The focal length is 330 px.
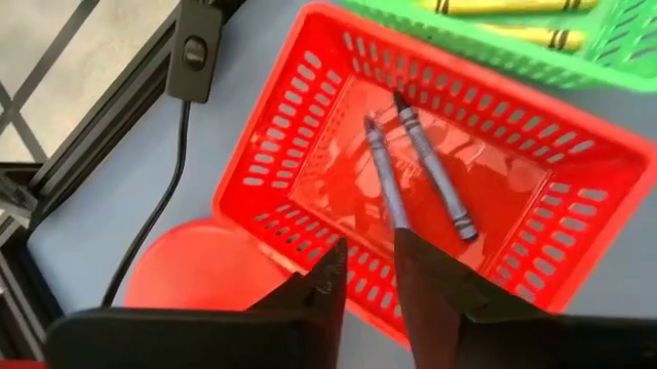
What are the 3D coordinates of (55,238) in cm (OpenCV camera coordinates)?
(-23.2, 4.2, 27.7)

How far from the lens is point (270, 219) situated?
0.181 meters

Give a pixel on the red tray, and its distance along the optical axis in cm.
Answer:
(441, 185), 17.9 cm

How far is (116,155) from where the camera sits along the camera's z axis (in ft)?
0.845

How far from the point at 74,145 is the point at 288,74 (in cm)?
19.9

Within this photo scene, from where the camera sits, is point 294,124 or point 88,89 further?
point 88,89

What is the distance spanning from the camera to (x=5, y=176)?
261 millimetres

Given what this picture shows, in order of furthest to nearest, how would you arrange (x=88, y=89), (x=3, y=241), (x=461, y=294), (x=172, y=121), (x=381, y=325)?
(x=88, y=89), (x=3, y=241), (x=172, y=121), (x=381, y=325), (x=461, y=294)

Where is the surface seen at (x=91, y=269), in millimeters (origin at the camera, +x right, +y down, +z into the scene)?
(-193, 66, 265)

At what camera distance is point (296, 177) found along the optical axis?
20.9cm

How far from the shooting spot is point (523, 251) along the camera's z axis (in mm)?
161

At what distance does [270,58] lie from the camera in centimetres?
21.8

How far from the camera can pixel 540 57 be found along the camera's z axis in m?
0.123

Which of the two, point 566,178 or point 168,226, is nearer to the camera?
point 566,178

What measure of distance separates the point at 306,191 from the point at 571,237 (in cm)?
13.7

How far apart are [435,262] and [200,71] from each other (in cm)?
19.0

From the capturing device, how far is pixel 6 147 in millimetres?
1293

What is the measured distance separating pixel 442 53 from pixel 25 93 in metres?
1.718
